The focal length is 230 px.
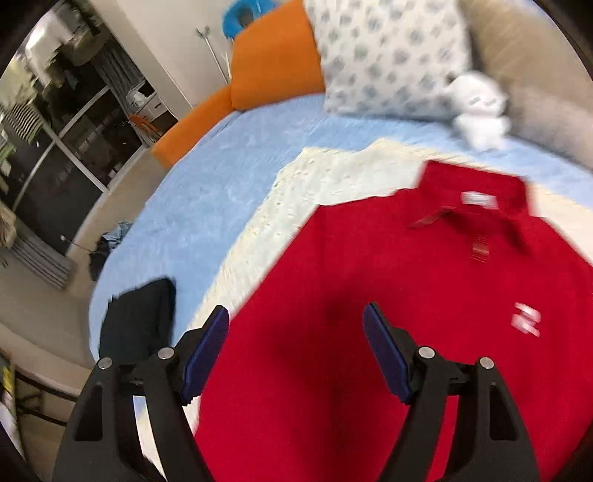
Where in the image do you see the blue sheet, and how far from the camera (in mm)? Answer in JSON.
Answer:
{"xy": [192, 200], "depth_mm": 572}

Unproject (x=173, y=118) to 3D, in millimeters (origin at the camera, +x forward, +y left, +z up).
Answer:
(1306, 910, 945)

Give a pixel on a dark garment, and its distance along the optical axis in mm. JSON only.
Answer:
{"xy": [141, 319], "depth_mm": 351}

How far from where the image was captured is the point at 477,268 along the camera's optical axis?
20.0 centimetres

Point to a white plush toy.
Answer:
[479,111]

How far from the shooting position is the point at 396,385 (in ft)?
0.20

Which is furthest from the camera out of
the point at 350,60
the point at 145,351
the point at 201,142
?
the point at 201,142

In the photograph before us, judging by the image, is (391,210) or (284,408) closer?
(284,408)

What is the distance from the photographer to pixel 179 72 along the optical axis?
80.2 centimetres

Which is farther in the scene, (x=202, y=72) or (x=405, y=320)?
(x=202, y=72)

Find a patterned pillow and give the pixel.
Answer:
(390, 55)

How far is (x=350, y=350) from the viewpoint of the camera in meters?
0.22

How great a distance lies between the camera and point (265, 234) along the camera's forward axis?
0.39 m

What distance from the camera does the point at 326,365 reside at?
229mm

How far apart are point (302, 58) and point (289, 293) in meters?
0.69

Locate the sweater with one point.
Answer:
[370, 296]

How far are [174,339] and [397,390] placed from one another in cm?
41.0

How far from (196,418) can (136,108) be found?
218.4cm

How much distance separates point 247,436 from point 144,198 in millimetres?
2652

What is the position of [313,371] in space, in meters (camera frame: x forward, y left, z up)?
(0.231, -0.020, -0.143)

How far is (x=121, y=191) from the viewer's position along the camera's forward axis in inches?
73.96

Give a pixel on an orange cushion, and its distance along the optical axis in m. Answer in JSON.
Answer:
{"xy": [274, 59], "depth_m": 0.583}

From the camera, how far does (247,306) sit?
309 mm
